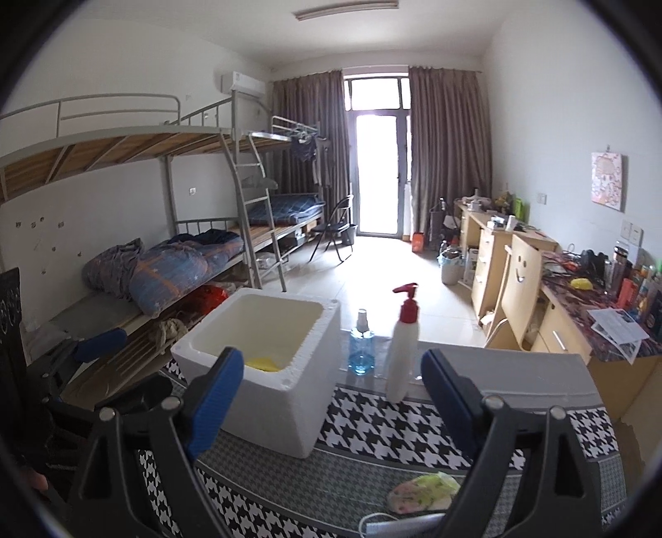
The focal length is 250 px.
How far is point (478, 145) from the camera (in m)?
2.711
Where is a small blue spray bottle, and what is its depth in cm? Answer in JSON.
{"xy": [361, 352], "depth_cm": 42.0}
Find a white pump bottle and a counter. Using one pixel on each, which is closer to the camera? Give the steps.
White pump bottle: at (402, 356), depth: about 33.0 cm
Counter: at (517, 364), depth: about 39.8 cm
Comparison: 33.0 < 39.8
Answer: white pump bottle
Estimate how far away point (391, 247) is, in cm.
346.5
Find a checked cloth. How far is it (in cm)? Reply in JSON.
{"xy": [393, 422], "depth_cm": 33.3}
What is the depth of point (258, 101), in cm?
301.0
